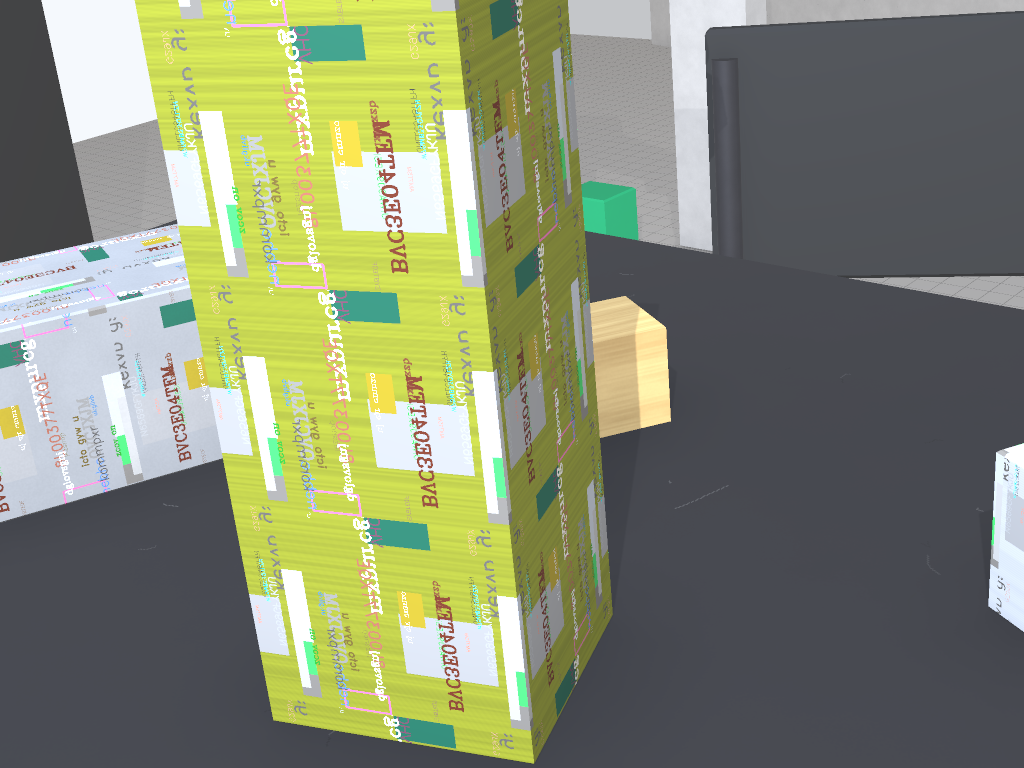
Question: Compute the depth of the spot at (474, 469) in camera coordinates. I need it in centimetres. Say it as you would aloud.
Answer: Thirty-three centimetres.

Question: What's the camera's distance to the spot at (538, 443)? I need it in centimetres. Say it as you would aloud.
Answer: Thirty-four centimetres.

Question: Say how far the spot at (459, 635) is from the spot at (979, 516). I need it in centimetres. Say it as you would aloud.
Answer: Nineteen centimetres.

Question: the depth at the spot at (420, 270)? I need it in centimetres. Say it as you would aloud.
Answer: Thirty-one centimetres.

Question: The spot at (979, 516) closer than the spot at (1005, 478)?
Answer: No.

